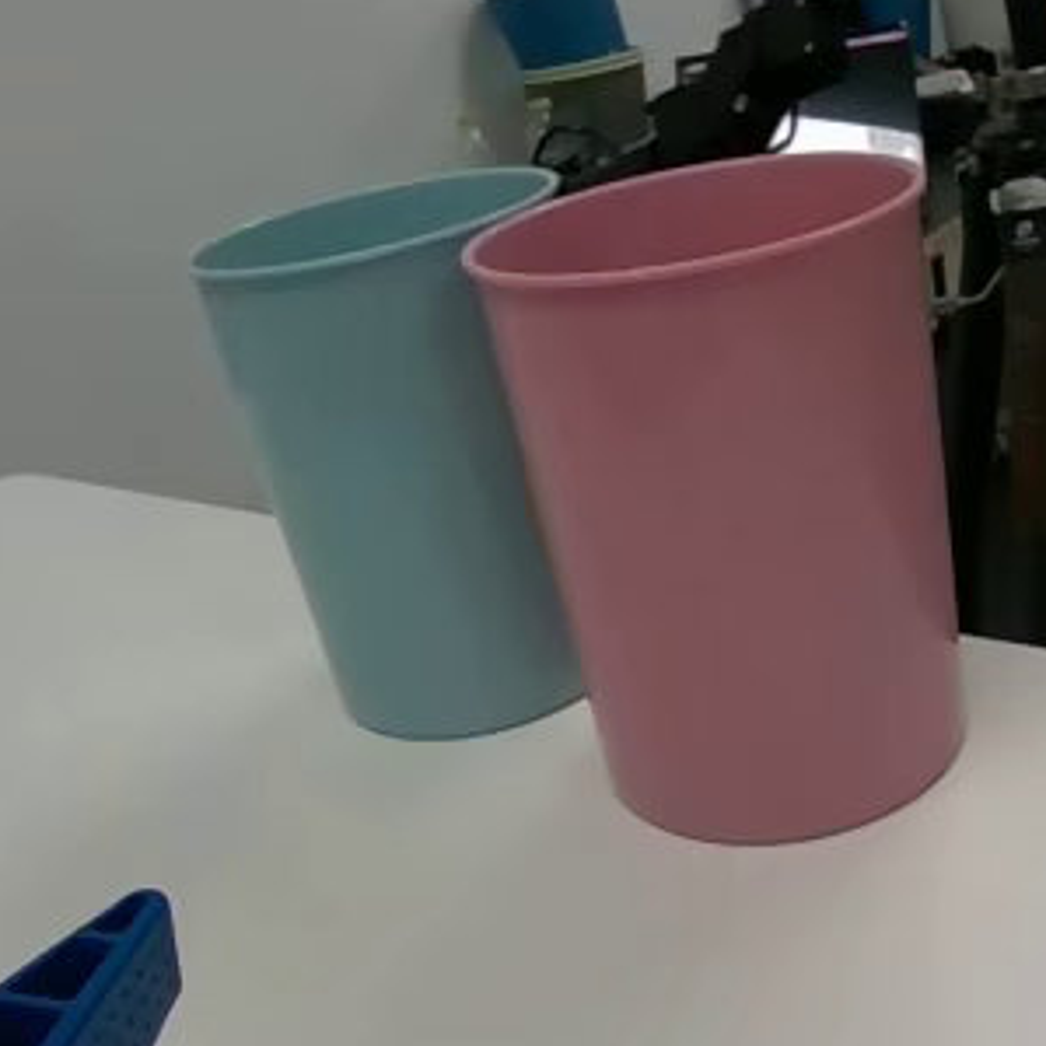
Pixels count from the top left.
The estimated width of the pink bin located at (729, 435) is 0.14 metres.
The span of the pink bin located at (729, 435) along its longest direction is 0.26 metres.
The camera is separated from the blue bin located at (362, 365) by 0.54 metres.
